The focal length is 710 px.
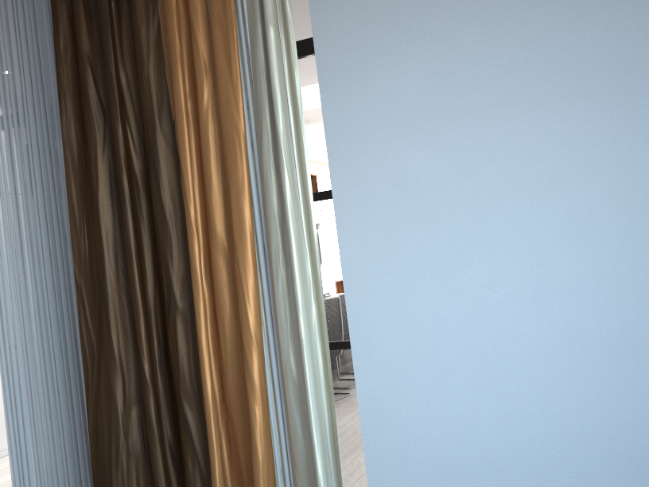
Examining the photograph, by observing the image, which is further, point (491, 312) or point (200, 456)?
point (200, 456)

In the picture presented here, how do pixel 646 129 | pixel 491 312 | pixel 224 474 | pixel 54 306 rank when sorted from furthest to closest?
1. pixel 54 306
2. pixel 224 474
3. pixel 491 312
4. pixel 646 129

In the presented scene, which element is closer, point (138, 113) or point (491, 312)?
point (491, 312)

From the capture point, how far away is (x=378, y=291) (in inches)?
83.1

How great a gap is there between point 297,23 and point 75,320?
1296 mm

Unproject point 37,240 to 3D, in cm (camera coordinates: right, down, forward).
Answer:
(-103, -1, 254)

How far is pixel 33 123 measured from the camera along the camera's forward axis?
8.34ft

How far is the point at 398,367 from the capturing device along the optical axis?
2.09m

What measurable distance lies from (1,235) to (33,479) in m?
0.90

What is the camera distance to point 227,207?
2.21 meters

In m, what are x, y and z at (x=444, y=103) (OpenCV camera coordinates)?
(0.34, -0.40, 2.02)

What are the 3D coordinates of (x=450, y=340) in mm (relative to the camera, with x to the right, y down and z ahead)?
(364, 282, 2032)

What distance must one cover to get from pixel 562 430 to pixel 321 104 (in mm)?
1171

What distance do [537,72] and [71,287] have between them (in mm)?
1703

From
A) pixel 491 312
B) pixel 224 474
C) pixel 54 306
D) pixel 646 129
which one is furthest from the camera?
pixel 54 306

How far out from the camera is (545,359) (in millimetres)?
1933

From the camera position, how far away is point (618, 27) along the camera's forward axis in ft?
6.05

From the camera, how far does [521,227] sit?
1949 mm

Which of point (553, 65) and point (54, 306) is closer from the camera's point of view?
point (553, 65)

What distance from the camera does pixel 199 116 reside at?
222 cm

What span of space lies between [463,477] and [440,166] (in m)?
0.90

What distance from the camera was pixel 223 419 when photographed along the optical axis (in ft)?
7.30

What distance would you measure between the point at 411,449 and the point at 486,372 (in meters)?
0.33
